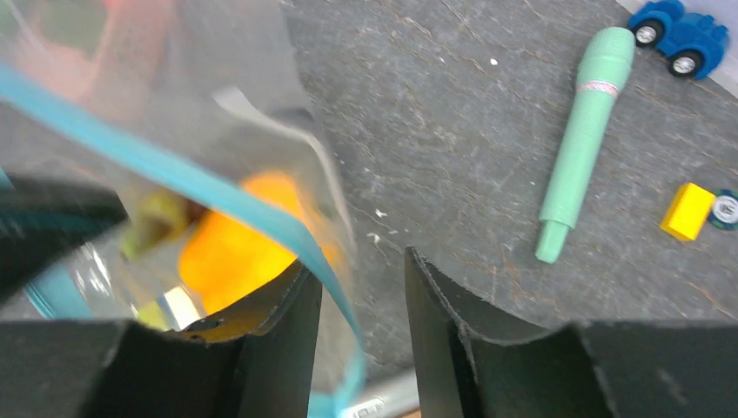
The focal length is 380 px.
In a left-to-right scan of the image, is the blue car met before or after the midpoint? After.
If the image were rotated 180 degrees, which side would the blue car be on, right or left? Left.
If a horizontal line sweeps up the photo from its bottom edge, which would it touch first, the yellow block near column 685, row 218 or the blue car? The yellow block.
